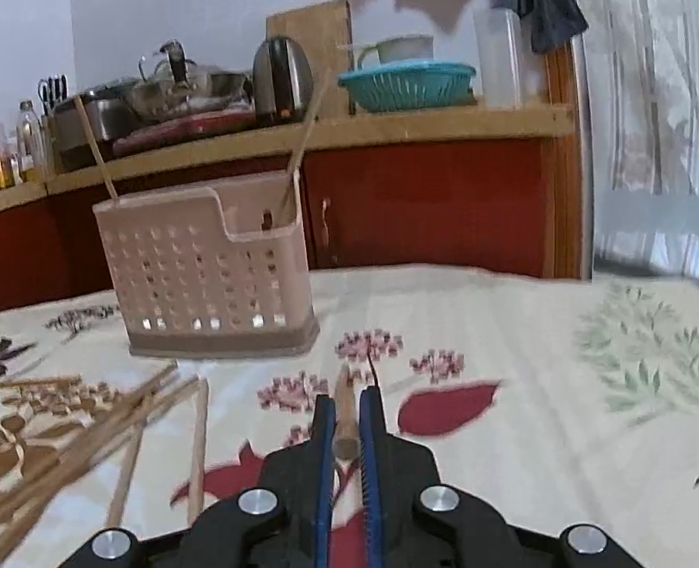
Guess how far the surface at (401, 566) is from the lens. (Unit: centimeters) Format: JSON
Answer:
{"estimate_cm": 6.6}
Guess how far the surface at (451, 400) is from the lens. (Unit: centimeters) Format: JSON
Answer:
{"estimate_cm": 30.3}
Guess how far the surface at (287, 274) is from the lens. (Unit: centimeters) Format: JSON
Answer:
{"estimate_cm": 37.3}
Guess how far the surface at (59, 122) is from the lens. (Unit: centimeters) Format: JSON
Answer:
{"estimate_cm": 110.1}
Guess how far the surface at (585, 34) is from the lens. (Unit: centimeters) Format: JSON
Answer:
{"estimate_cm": 111.3}
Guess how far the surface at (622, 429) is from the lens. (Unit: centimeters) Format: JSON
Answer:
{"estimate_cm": 24.3}
